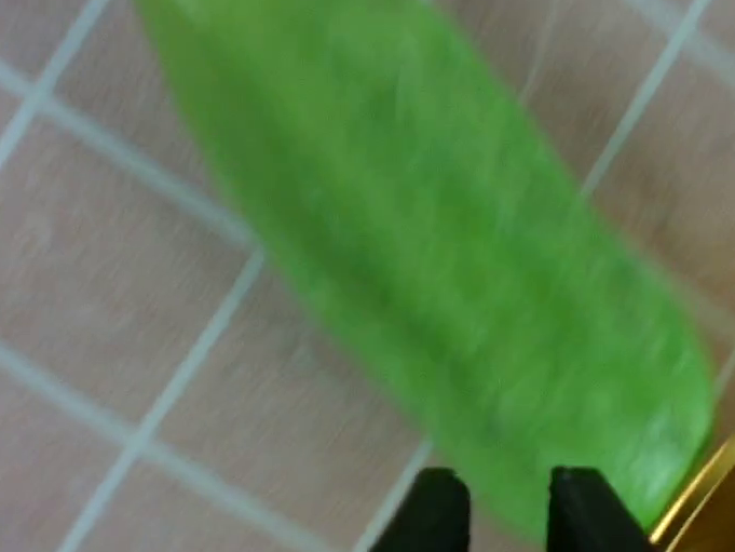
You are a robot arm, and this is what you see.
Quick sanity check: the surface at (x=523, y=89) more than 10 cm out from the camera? Yes.
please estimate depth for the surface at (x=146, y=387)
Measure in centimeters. Roughly 18.7 cm.
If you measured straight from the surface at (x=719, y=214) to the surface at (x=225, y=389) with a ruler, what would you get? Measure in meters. Around 0.103 m, point to point.
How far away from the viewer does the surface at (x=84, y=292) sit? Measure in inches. Approximately 7.3 in.
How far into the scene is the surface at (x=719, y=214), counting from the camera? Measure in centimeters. 19.0 cm from the camera.
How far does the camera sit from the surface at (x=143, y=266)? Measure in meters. 0.186 m, roughly.
